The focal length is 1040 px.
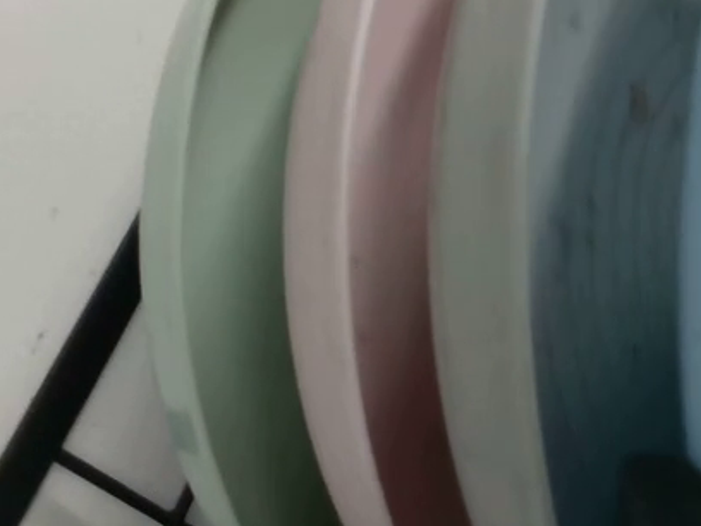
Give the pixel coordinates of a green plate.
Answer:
(231, 281)

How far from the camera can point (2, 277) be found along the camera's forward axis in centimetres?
26.2

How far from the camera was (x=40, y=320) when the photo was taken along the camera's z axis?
0.887ft

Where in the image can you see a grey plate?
[493,281]

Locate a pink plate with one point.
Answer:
(366, 281)

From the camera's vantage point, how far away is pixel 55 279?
273 millimetres

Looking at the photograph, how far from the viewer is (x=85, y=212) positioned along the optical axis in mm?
276

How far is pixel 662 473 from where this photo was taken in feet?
0.349

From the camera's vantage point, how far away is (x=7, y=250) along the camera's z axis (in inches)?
10.33
